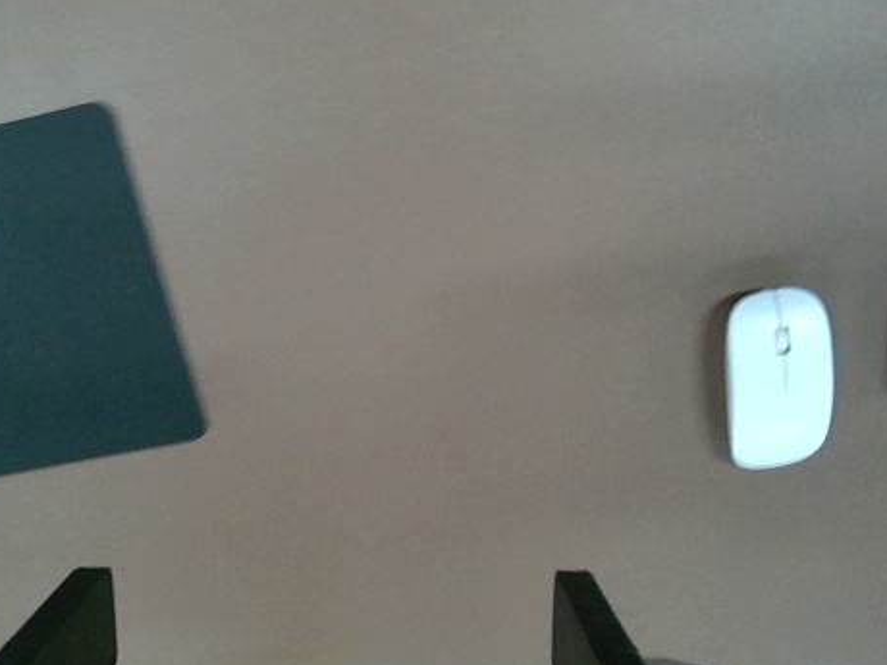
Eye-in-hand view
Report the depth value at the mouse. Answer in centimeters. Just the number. 42.0
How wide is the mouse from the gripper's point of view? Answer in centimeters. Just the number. 6.1
